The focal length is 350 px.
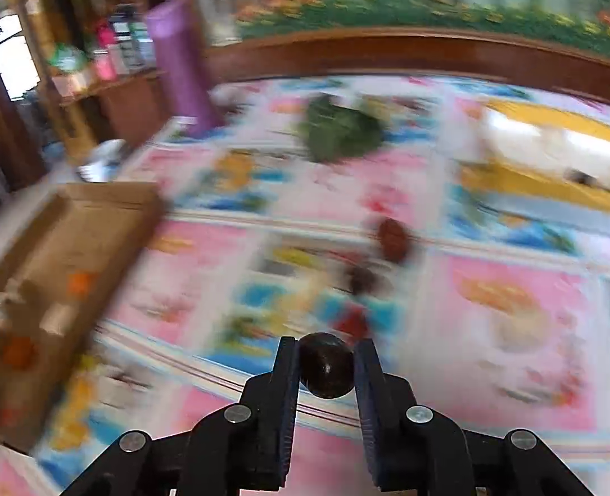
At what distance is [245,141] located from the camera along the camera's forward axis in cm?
45.7

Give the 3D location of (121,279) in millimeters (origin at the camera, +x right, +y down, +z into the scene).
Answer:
(-177, 29, 299)

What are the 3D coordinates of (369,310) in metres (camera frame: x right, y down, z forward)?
(0.044, 0.043, 0.231)

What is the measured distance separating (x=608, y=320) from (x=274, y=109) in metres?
0.512

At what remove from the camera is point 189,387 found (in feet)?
0.693

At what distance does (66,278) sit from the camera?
30.7 centimetres

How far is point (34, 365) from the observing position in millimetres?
233

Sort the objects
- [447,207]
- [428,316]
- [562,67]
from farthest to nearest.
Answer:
1. [562,67]
2. [447,207]
3. [428,316]

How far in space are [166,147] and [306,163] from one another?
0.261m

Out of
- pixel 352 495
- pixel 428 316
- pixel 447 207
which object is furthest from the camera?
pixel 447 207

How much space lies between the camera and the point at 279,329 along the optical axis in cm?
23.4

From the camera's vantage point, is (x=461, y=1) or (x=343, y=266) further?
(x=461, y=1)

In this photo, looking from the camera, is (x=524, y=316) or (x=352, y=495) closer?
(x=352, y=495)

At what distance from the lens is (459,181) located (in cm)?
31.3

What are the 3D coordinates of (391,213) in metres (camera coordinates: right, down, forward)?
(0.075, -0.031, 0.296)

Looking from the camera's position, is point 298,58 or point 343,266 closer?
point 343,266

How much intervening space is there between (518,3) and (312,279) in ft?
4.195

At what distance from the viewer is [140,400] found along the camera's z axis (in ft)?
0.684

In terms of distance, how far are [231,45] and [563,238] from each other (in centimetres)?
139.8

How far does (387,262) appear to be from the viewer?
257mm

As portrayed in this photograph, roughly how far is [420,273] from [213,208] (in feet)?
0.721

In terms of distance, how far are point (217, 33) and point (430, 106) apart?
1.254 m

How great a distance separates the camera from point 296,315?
239 mm
